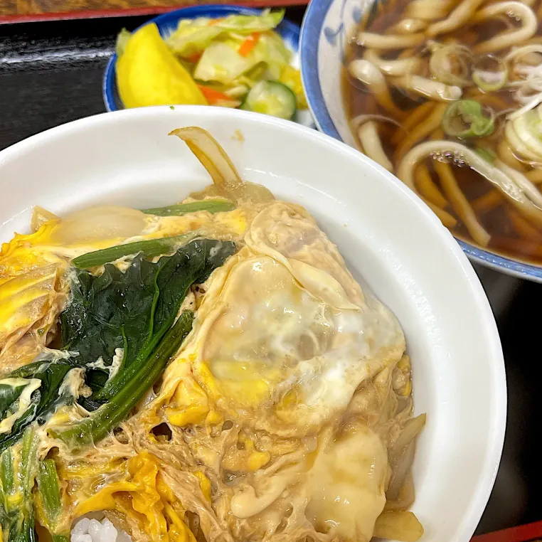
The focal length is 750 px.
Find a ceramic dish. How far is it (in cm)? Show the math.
Location: (198, 13)
Endpoints: (109, 60), (298, 34)
Size in the image = √((298 - 109)² + (60 - 34)²) = 191 px
Actual size ≈ 8.8 cm
Distance from the camera = focal length · actual size / size in the image = 750 · 8.8 / 191 = 34.6 cm
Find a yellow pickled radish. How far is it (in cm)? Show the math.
Location: (153, 73)
Endpoints: (126, 47), (205, 104)
Size in the image = √((205 - 126)² + (104 - 47)²) = 97 px
Actual size ≈ 4.1 cm
Distance from the camera = focal length · actual size / size in the image = 750 · 4.1 / 97 = 31.7 cm
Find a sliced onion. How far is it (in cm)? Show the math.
Location: (221, 166)
Endpoints: (181, 127), (259, 203)
Size in the image = √((259 - 181)² + (203 - 127)²) = 109 px
Actual size ≈ 3.6 cm
Distance from the camera = focal length · actual size / size in the image = 750 · 3.6 / 109 = 24.8 cm
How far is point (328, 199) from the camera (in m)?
0.25
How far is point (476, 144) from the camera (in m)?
0.31
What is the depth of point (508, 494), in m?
0.27
